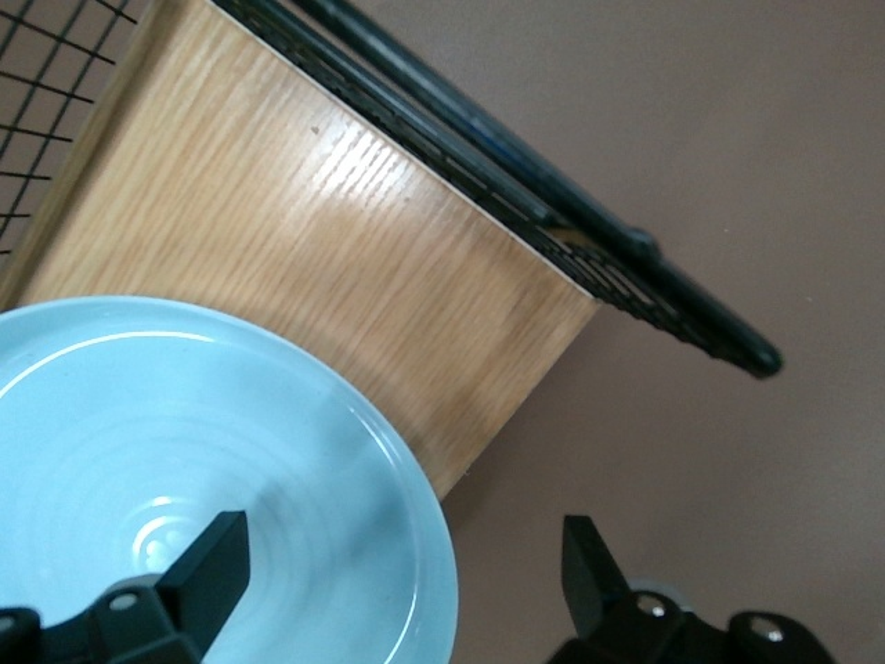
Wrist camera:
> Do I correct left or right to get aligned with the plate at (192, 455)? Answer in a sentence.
In the photo, the plate at (192, 455) is found to the left of the gripper.
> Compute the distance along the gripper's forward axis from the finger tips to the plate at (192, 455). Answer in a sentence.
The remaining forward travel before the fingers are even with the plate at (192, 455) is 5 mm.
